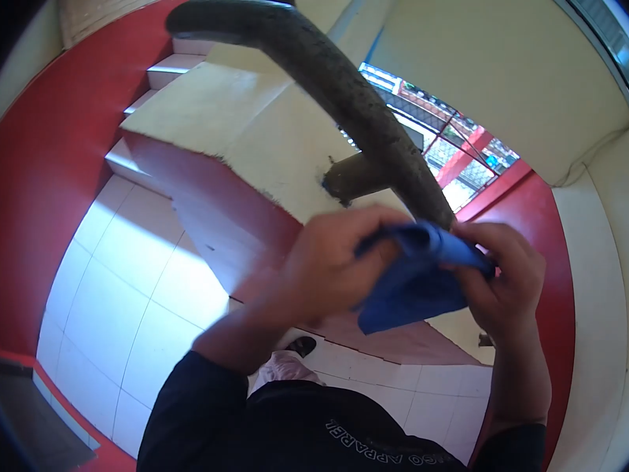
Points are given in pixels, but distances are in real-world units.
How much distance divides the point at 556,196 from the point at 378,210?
312.1 cm

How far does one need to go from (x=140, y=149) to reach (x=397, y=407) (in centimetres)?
218.4

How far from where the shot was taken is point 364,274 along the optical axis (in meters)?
0.17

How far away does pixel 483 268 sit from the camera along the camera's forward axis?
0.15m

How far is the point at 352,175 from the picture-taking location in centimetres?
29.6

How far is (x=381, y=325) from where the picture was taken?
0.29 meters

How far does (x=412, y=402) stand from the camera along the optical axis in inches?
63.40

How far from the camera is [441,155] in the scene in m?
4.96

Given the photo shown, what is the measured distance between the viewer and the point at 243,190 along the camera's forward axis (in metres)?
0.26

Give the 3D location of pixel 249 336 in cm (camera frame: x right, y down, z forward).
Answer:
(-7.1, 10.7, 23.7)

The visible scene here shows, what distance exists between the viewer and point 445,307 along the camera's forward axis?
211 millimetres

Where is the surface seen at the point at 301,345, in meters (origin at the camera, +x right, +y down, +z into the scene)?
(-0.082, 0.620, 1.282)

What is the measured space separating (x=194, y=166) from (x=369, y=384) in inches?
71.71

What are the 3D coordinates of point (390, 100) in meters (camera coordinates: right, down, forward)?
(1.019, -1.871, 2.839)

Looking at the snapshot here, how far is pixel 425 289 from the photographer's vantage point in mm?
211
